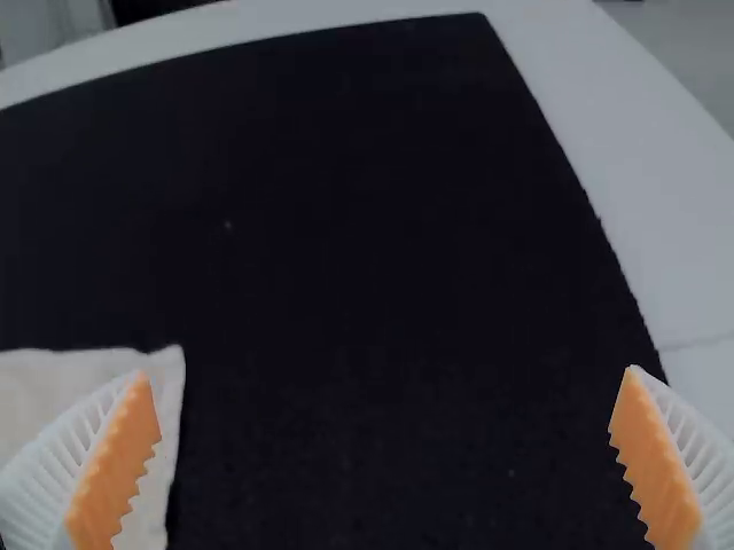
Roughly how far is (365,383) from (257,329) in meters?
0.077

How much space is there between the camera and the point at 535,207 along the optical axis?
16.57 inches

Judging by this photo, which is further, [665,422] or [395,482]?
[395,482]

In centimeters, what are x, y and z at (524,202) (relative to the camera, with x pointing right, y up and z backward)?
(10.3, 5.8, -42.7)

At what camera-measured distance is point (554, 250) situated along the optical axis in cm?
38.8

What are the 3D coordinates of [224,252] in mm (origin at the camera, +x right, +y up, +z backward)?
(-102, 23, -419)

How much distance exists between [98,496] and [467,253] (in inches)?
12.72

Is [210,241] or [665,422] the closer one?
[665,422]

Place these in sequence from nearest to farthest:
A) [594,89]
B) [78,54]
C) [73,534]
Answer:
[73,534] < [594,89] < [78,54]

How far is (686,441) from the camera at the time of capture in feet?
0.326

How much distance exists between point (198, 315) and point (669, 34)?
9.324 feet

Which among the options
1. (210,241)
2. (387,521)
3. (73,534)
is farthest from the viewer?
(210,241)

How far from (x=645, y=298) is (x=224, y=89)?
0.462 metres

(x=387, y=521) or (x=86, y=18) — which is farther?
(x=86, y=18)

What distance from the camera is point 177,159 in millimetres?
519

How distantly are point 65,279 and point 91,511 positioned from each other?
382 millimetres

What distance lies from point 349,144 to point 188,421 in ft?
0.888

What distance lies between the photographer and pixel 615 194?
0.430 meters

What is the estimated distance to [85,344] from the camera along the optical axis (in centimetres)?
37.0

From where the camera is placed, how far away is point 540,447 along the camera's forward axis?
28.9 cm

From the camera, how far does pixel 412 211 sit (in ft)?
1.409

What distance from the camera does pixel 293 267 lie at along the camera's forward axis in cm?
40.0

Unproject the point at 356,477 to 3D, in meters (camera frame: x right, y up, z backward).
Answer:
(-0.009, -0.090, -0.289)
